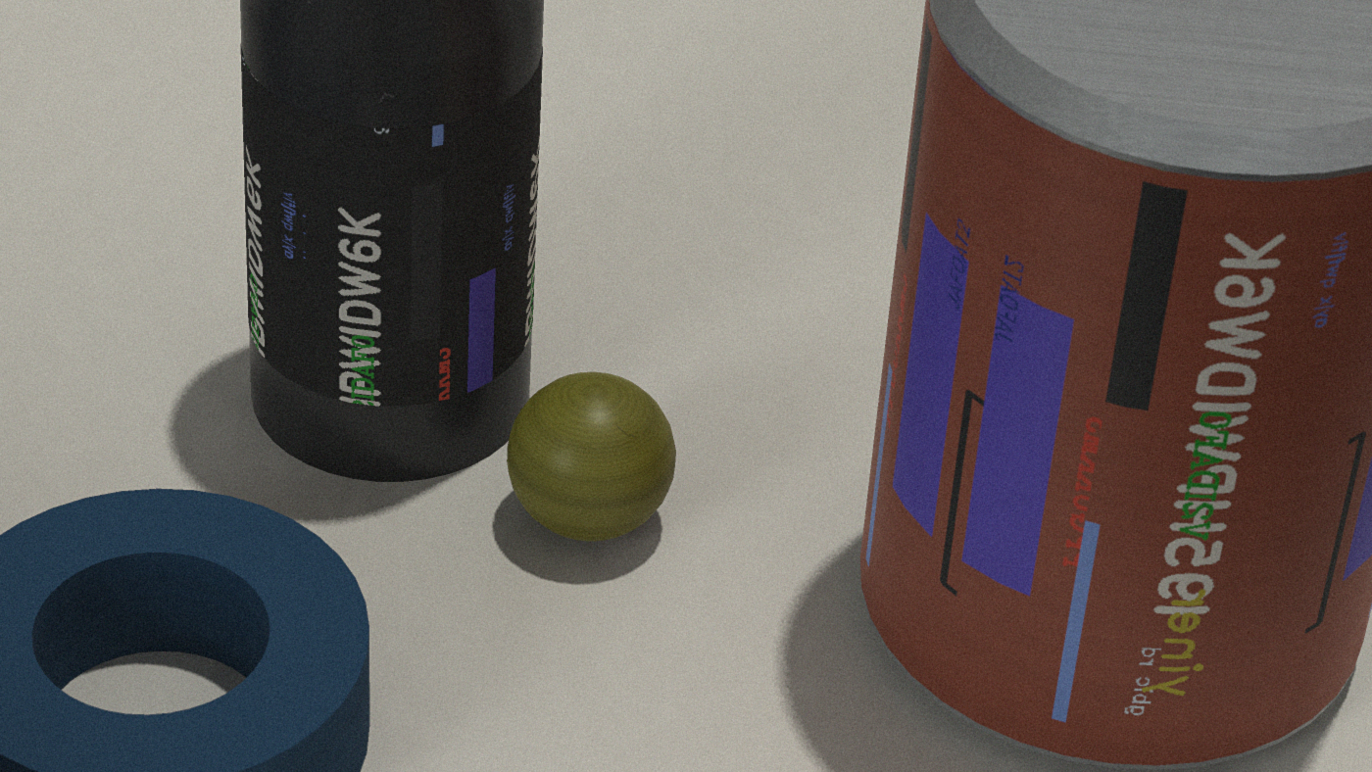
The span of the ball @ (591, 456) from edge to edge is 2.5 cm.
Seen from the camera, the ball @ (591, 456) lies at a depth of 51.3 cm.
